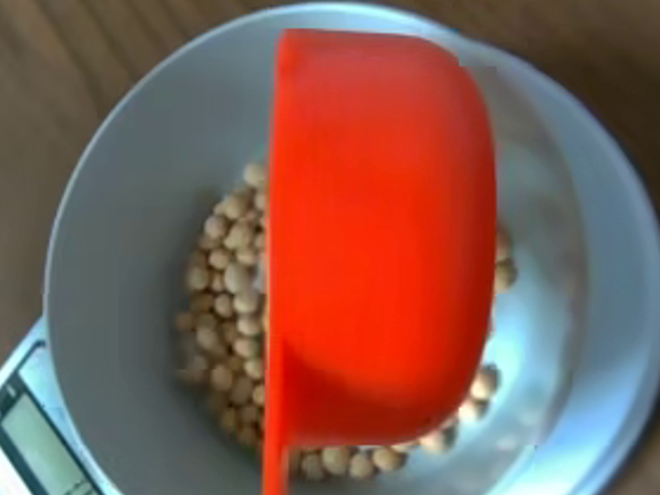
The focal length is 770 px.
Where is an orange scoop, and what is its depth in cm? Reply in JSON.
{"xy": [382, 152], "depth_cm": 9.6}
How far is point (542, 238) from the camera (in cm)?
15.6
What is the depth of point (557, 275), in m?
0.150
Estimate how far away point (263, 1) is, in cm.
26.0
